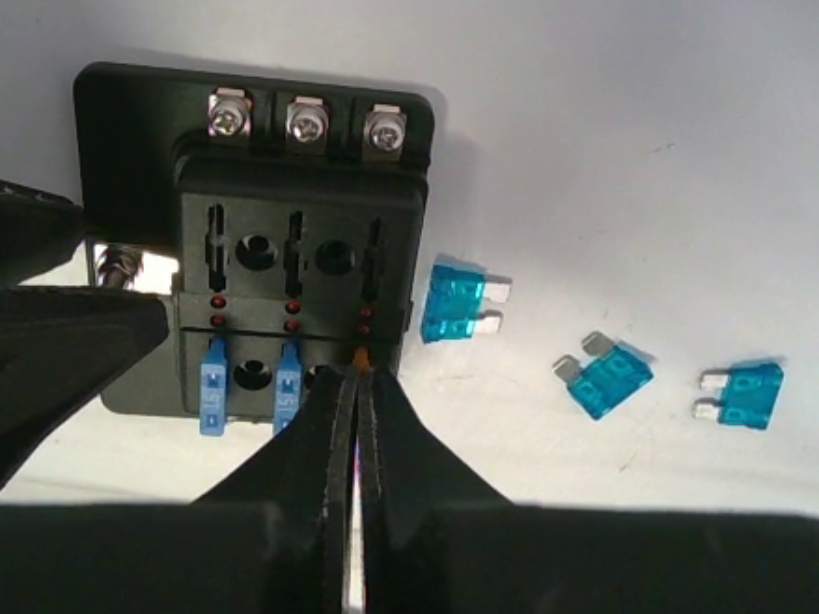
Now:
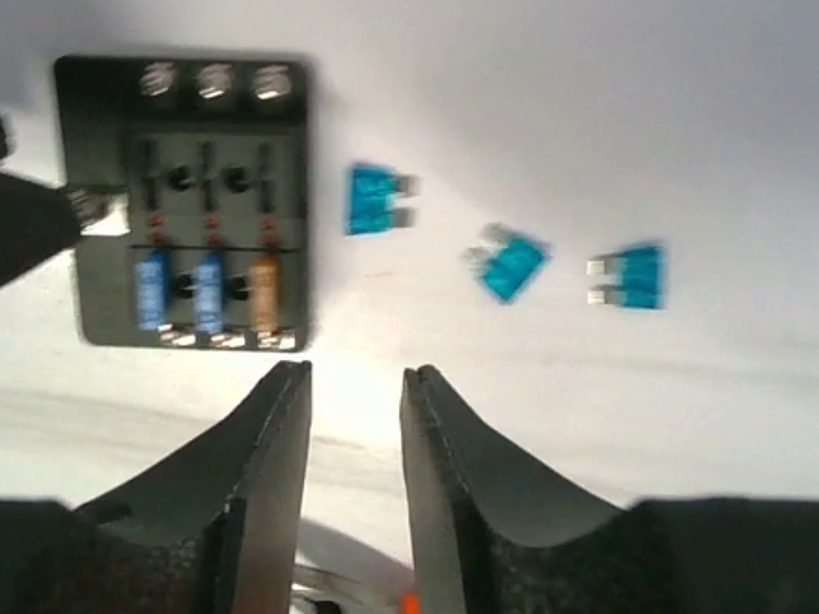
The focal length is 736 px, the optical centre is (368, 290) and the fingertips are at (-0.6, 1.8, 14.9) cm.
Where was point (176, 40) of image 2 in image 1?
[241, 55]
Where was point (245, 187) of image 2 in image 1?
[341, 269]
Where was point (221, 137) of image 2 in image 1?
[314, 205]
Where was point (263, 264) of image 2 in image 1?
[355, 356]
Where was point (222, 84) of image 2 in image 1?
[314, 131]
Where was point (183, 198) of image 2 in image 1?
[259, 278]
